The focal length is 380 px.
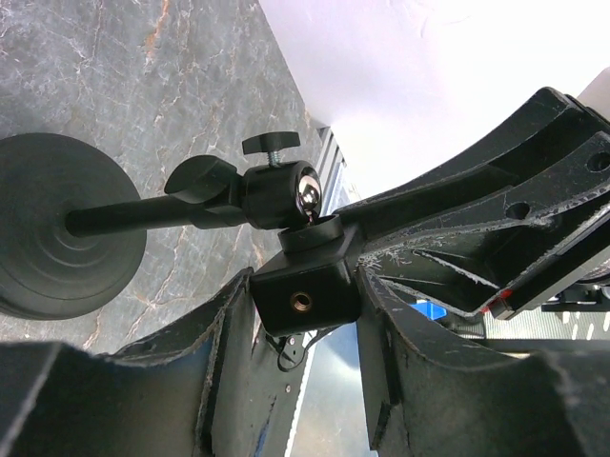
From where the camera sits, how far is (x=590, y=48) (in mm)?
483

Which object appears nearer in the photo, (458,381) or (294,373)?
(458,381)

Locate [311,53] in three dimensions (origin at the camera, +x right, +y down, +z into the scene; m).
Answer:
(0.001, -0.271, 0.572)

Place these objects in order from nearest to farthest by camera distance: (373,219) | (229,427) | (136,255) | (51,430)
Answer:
(51,430), (229,427), (373,219), (136,255)

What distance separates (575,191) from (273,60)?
1.492 feet

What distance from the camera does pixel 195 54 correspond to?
0.37 meters

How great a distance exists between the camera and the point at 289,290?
0.13 metres

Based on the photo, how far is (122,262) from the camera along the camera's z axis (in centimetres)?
25.4

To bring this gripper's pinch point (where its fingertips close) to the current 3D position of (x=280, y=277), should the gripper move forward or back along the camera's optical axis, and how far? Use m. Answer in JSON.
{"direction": "back", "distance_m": 0.022}

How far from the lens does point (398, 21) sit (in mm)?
515

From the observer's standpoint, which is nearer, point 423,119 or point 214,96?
point 214,96

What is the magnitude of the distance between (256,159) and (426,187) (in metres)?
0.31

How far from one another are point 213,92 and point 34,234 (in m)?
0.24

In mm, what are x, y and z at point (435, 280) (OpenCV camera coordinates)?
(64, 26, 193)

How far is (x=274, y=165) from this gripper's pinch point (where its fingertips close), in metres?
0.05

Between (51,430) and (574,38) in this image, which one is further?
(574,38)

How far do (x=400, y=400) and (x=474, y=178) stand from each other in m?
0.12

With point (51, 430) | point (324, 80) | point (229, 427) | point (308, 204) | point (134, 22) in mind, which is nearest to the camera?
point (51, 430)

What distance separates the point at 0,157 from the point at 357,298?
0.20m

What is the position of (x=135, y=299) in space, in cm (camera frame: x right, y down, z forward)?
(-13.0, 5.2, 27.6)

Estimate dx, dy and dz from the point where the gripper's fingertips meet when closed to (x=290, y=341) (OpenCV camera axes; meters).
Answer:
(-0.022, 0.113, 0.292)

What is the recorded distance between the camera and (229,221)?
0.546ft

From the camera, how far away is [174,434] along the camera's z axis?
66 millimetres

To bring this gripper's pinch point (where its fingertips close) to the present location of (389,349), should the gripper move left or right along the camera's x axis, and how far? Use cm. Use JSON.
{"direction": "right", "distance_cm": 2.0}

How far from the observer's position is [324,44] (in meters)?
0.56

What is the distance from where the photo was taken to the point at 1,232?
18.8 centimetres
